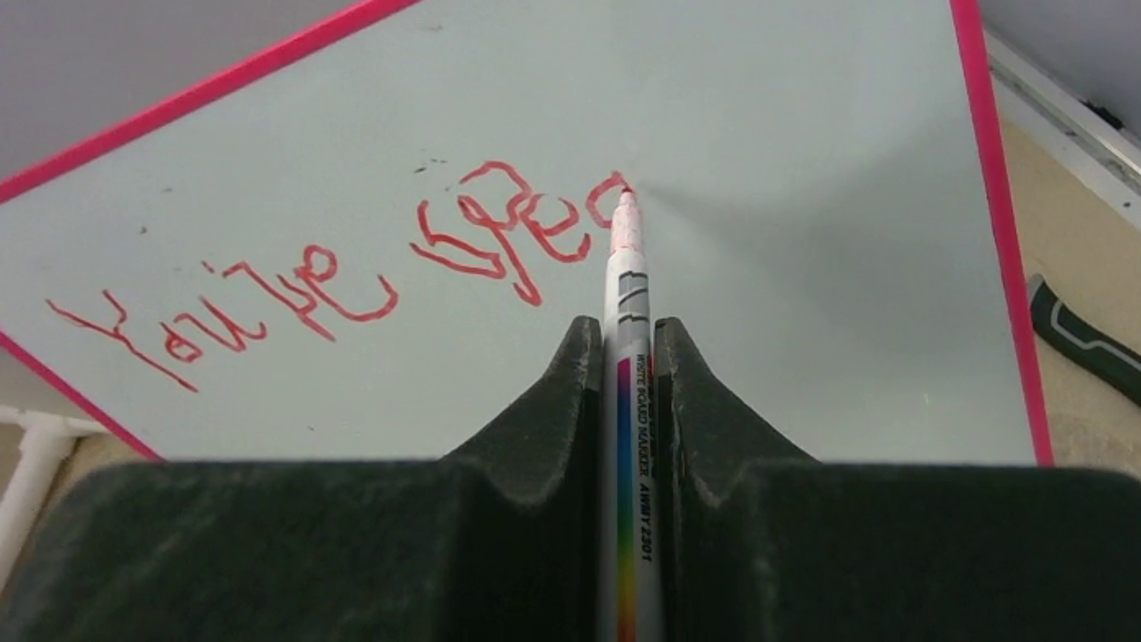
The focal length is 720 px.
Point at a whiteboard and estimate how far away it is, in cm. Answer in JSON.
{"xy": [289, 273], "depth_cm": 23.5}
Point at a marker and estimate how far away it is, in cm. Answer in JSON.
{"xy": [632, 391], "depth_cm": 11.0}
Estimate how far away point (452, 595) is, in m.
0.030
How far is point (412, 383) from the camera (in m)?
0.261
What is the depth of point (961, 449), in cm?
25.7
